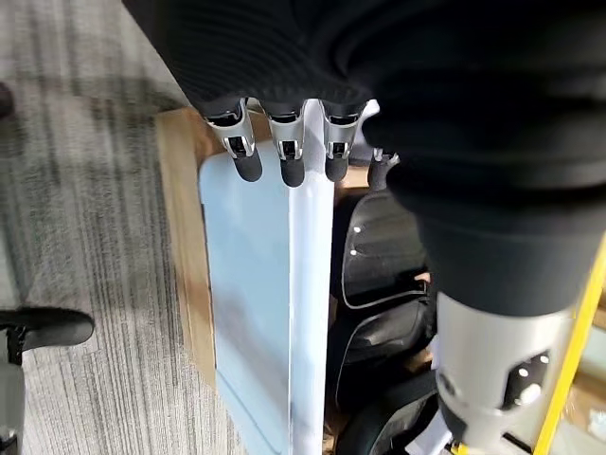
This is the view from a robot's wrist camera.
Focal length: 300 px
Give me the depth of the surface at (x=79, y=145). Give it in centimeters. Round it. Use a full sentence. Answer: In this image, the depth of the surface at (x=79, y=145) is roughly 49 cm.
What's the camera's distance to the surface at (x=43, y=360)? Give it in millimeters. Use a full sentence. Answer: The z-distance from the camera to the surface at (x=43, y=360) is 524 mm.
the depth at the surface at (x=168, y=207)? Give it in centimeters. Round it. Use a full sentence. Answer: Looking through the camera, the surface at (x=168, y=207) is about 57 cm away.
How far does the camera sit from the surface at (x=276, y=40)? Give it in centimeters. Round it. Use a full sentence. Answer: Relative to the camera, the surface at (x=276, y=40) sits at a depth of 6 cm.
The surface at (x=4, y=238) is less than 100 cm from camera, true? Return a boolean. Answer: True
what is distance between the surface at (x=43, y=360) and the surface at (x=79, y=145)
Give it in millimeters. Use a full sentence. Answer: The estimated distance from the surface at (x=79, y=145) to the surface at (x=43, y=360) is 382 mm.
